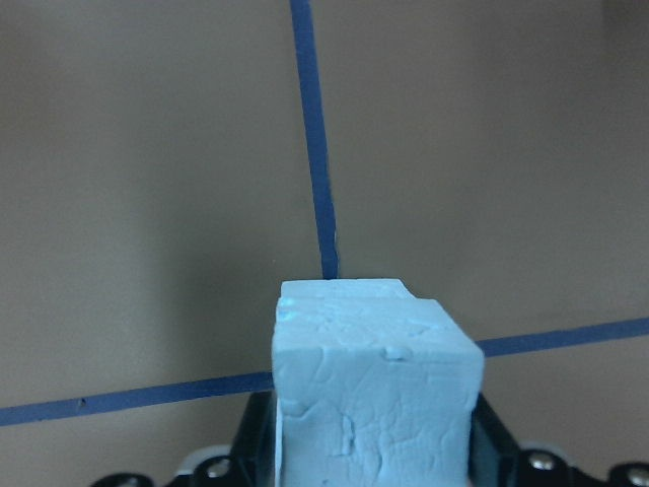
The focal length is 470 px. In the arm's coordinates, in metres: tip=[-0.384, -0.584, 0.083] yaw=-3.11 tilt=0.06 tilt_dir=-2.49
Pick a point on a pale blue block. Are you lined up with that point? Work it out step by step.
Pale blue block: at (375, 407)
Going straight down, the gripper lands at: (363, 414)
Offset right in the image ≈ 0.002 m
Offset up in the image ≈ 0.009 m
Image right, in the arm's axes = (cos(yaw), sin(yaw)) = (cos(-3.11), sin(-3.11)) = (-1.000, -0.032)
Image up, in the arm's axes = (-sin(yaw), cos(yaw)) = (0.032, -1.000)
Move = offset right · image right + offset up · image up = 0.002 · (-1.000, -0.032) + 0.009 · (0.032, -1.000) = (-0.002, -0.009) m
Goal = tip + move = (-0.384, -0.584) + (-0.002, -0.009) = (-0.386, -0.593) m
Distance to move = √((-0.002)² + (-0.009)²) = 0.009 m
Lined up (within 0.02 m)? 0.009 < 0.02, so yes
